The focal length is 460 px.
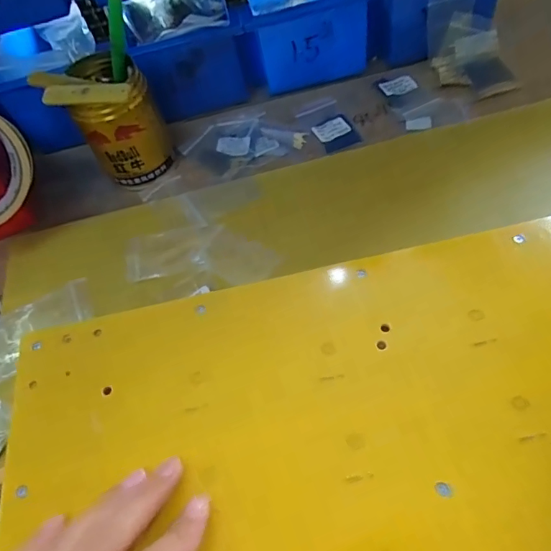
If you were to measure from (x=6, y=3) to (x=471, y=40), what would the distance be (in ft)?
1.249

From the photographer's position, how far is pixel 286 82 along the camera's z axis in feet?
1.404

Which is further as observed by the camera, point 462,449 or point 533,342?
point 533,342

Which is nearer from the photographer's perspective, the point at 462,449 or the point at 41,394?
the point at 462,449

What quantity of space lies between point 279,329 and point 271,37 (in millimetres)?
271

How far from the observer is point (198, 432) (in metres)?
0.226

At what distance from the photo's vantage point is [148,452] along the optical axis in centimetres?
22.2

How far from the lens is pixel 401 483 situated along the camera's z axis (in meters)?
0.204

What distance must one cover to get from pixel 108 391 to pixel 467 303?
0.646ft

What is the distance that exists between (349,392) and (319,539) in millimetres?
66

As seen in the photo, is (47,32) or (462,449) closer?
(462,449)

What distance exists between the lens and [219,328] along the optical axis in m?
0.259

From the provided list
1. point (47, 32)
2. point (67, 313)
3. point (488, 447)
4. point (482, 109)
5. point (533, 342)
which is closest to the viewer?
point (488, 447)

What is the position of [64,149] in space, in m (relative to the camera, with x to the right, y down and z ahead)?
(-0.210, -0.125, 0.461)

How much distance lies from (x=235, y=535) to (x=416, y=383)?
0.108 m

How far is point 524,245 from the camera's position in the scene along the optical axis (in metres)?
0.267

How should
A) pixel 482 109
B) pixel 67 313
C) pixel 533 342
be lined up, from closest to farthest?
pixel 533 342 → pixel 67 313 → pixel 482 109

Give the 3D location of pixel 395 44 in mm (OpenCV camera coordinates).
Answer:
(107, -207, 417)

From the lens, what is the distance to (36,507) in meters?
0.215

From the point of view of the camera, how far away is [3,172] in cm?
35.7

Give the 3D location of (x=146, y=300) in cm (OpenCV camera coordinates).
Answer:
(-9.2, 1.8, 33.0)

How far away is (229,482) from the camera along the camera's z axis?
0.695 feet

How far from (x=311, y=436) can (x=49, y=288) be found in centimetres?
24.0
